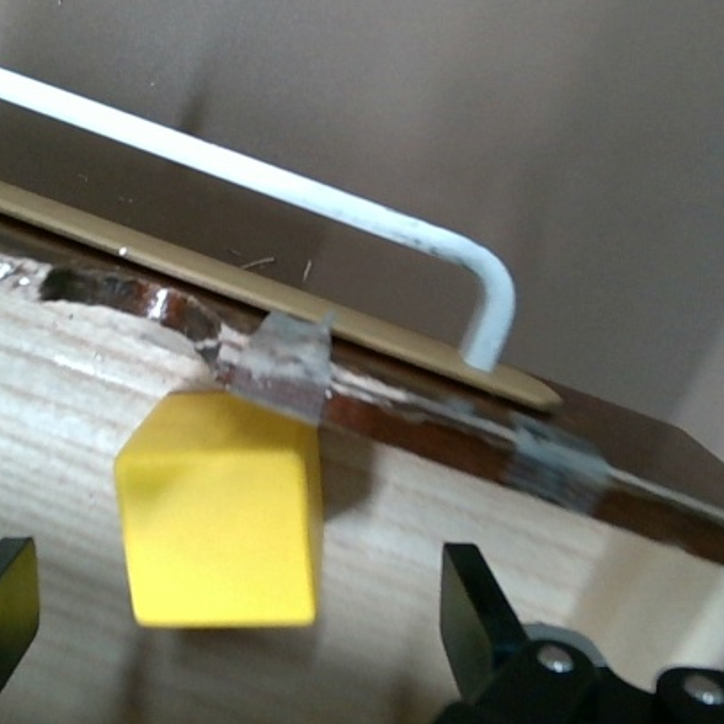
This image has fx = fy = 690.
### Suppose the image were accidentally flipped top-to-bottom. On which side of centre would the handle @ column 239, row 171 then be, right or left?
Left.

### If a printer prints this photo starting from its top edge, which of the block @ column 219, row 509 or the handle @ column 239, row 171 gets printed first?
The handle.

